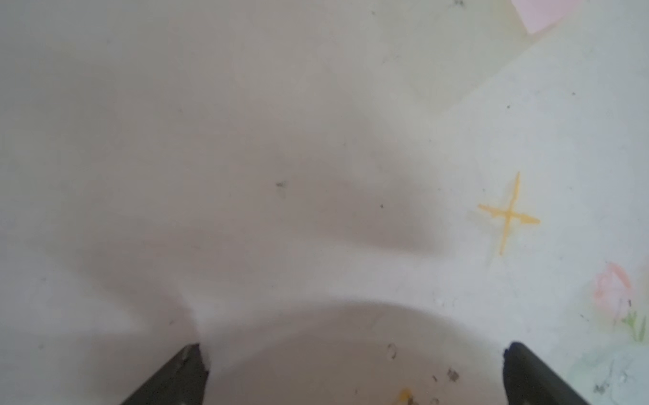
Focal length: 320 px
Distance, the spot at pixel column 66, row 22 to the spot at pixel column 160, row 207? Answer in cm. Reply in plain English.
roughly 5.1 centimetres
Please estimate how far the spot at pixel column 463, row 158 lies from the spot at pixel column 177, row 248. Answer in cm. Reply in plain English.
My estimate is 10.0 centimetres.
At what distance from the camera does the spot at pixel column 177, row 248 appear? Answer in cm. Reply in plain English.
Roughly 10.0 centimetres.
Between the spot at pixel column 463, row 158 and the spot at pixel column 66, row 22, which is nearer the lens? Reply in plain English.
Pretty sure it's the spot at pixel column 66, row 22.
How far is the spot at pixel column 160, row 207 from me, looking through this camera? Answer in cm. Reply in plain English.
Maybe 9.8 centimetres.
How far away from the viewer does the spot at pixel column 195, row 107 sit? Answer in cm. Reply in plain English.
I'd say 9.7 centimetres.
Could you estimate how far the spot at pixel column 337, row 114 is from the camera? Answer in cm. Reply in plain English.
Depth: 10.5 centimetres.
